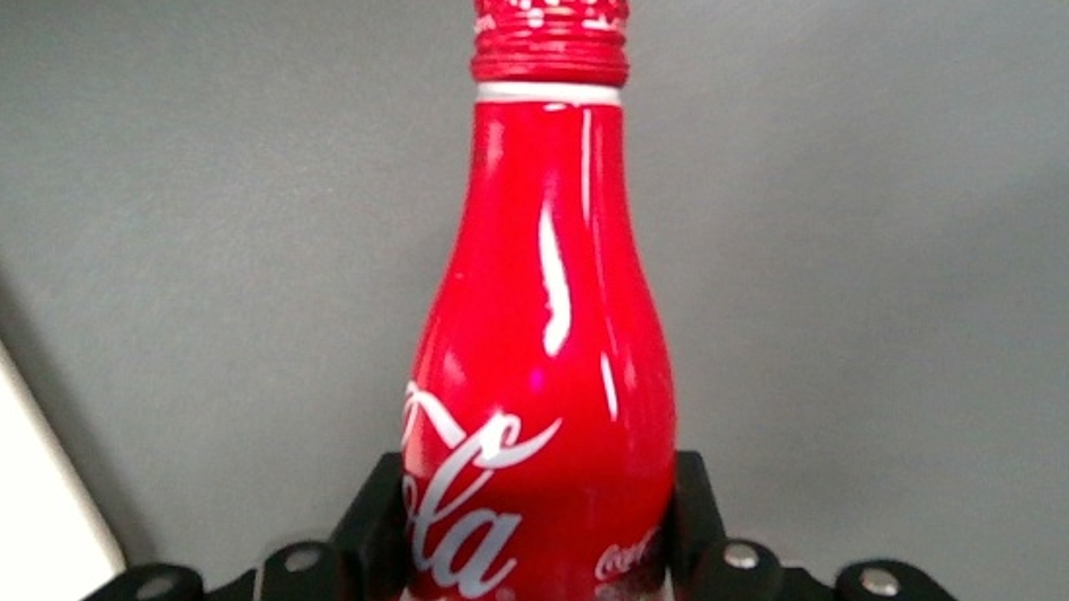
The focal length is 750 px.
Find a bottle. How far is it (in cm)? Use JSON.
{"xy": [537, 445], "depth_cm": 11.4}
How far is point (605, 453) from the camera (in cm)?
11.6
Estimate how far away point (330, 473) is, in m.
0.299
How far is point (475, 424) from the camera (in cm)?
11.6
